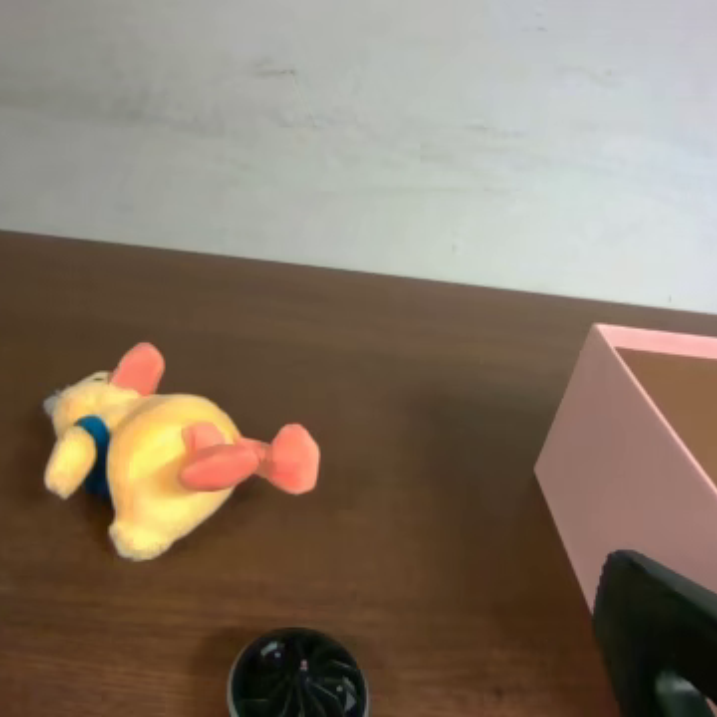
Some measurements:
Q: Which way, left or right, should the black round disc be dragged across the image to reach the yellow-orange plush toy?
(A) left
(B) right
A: (A) left
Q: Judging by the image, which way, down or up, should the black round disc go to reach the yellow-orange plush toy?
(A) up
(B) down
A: (A) up
